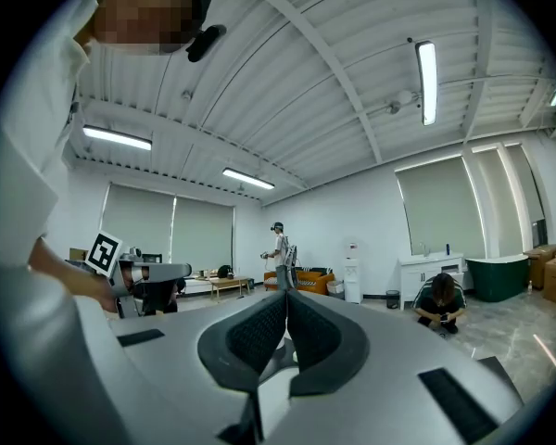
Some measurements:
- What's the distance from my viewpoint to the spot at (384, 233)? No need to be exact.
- 2.27 m
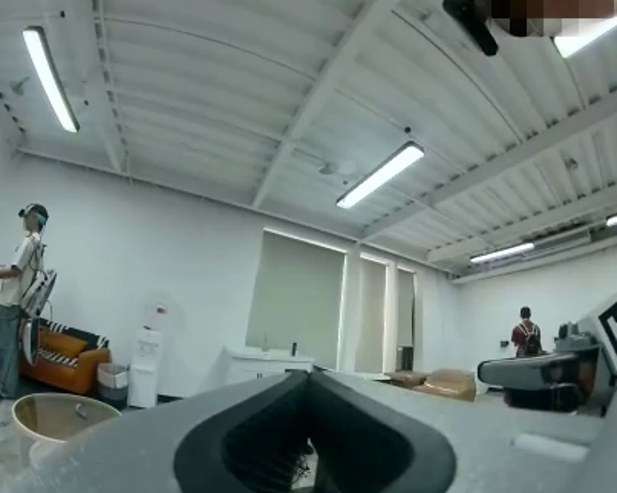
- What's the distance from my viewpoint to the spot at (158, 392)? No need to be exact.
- 2.15 m
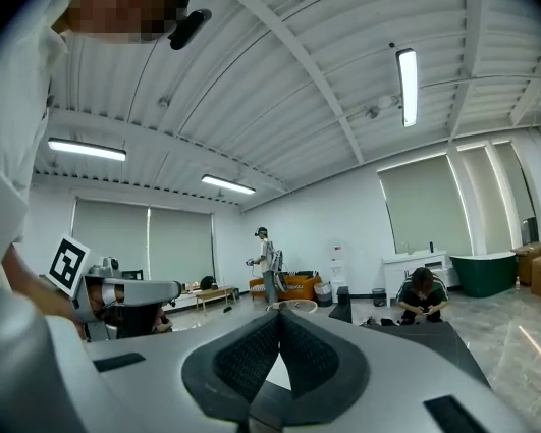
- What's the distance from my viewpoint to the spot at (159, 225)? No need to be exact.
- 3.40 m
